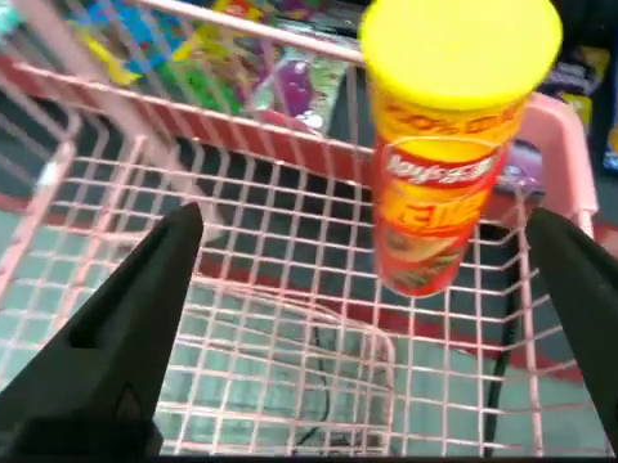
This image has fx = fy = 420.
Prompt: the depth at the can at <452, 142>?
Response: Looking through the camera, the can at <452, 142> is about 161 mm away.

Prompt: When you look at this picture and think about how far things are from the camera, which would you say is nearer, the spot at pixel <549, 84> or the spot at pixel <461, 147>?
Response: Depth-wise, of the spot at pixel <549, 84> and the spot at pixel <461, 147>, the nearer is the spot at pixel <461, 147>.

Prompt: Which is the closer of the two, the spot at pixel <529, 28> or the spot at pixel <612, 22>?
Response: Depth-wise, of the spot at pixel <529, 28> and the spot at pixel <612, 22>, the nearer is the spot at pixel <529, 28>.

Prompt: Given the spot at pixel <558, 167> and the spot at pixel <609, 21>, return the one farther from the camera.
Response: Between the spot at pixel <558, 167> and the spot at pixel <609, 21>, the one lying at greater depth is the spot at pixel <609, 21>.

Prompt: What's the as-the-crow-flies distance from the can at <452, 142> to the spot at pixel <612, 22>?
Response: The straight-line distance between the can at <452, 142> and the spot at pixel <612, 22> is 560 mm.

